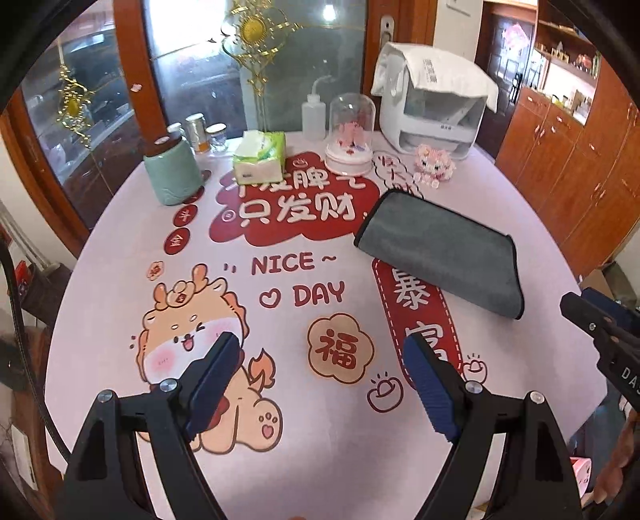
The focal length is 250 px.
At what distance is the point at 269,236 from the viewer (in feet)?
1.291

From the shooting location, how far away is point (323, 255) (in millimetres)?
372

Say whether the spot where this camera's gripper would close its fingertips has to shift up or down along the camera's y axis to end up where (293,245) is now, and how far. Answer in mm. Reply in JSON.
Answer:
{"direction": "up", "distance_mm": 75}

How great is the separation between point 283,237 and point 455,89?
508 millimetres

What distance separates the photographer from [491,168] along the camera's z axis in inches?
22.47

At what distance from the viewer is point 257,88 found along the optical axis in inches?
21.28

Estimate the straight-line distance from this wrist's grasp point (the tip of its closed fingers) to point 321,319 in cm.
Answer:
18.2

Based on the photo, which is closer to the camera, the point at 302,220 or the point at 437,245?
the point at 437,245

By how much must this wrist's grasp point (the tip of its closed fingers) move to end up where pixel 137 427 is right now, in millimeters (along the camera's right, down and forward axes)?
(-65, 21, -74)

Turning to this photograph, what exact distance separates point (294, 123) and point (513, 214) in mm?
674

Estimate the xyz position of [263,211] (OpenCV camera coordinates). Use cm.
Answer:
(-9.8, -10.8, 43.0)

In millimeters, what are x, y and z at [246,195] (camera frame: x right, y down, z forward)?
(-143, -151, 460)

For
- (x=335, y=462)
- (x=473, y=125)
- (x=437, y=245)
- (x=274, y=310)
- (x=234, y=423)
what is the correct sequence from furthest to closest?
(x=473, y=125) > (x=437, y=245) > (x=274, y=310) > (x=234, y=423) > (x=335, y=462)

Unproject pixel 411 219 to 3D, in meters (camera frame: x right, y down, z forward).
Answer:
(0.163, -0.089, 0.402)

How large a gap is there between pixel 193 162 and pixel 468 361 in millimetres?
598

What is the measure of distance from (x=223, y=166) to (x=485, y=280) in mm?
598

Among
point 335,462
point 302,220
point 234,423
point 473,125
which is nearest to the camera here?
point 335,462

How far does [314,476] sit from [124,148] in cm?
206.2

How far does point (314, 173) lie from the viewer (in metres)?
0.499

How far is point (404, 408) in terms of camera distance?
243 millimetres

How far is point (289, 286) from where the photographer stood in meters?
0.340

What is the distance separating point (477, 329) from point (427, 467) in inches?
8.04

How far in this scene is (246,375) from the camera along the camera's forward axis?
0.878ft

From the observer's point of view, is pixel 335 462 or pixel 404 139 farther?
pixel 404 139

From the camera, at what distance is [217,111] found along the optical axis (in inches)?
22.86

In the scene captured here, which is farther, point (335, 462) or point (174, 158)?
point (174, 158)

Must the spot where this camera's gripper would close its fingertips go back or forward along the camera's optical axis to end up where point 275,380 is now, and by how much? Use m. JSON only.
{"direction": "forward", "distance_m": 0.135}
